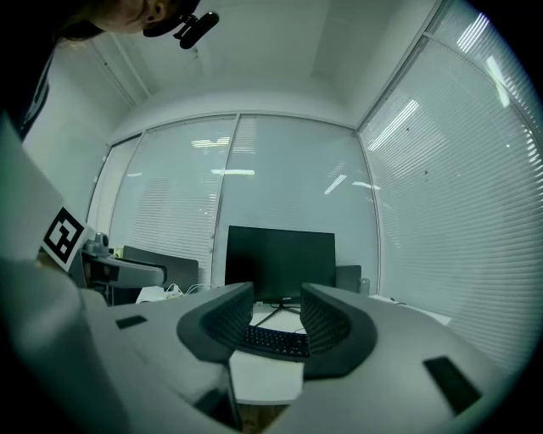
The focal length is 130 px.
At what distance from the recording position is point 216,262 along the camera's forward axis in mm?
785

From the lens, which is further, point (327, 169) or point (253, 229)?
point (327, 169)

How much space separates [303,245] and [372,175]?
973 mm

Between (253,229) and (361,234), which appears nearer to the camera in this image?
(253,229)

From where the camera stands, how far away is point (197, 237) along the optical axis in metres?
0.813

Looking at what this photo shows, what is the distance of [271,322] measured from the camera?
0.520 m

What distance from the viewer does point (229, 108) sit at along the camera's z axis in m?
1.080

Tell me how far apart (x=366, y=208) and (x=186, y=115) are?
81.14 inches

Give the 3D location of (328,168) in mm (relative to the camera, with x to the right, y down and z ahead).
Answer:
(468, -423, 993)

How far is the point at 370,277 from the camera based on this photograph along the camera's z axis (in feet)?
2.658

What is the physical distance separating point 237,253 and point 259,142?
927 millimetres

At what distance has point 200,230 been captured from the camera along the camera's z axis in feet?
2.709

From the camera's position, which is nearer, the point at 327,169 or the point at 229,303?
the point at 229,303

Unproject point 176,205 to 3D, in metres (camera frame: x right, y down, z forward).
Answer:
(-0.746, -0.099, 0.856)

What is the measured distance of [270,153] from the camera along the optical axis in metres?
0.993

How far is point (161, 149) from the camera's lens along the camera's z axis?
3.177 ft

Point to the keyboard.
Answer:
[276, 341]

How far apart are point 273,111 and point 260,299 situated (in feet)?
5.172
